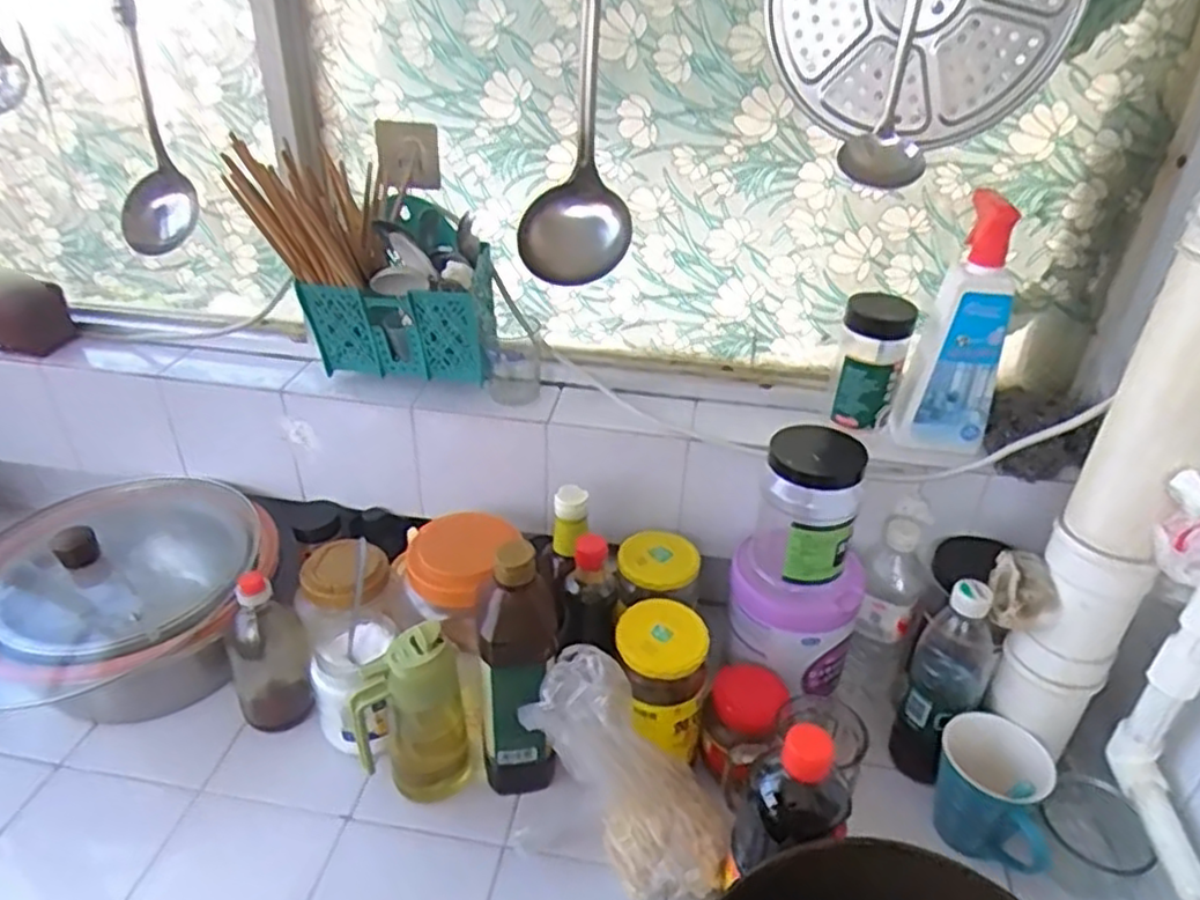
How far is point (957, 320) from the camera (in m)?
0.709
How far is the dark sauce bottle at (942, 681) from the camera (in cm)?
73.9
